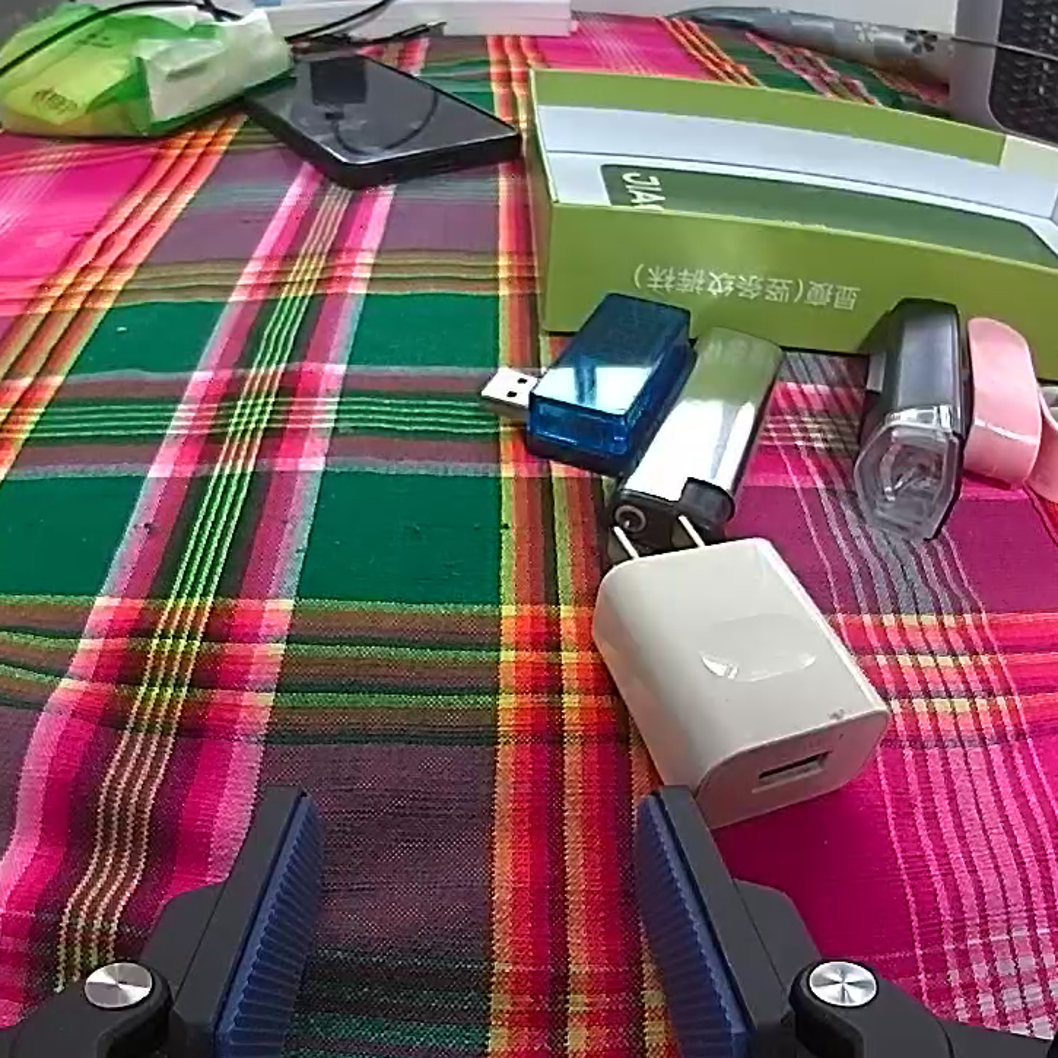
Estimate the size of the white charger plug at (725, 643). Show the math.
Physical size ≈ 4.3 cm
Endpoints: (679, 551), (803, 799)
Size in pixels = √((803 - 679)² + (799 - 551)²) = 277 px
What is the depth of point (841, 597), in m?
0.159
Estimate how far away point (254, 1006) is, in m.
0.080
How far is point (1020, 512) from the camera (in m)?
0.178
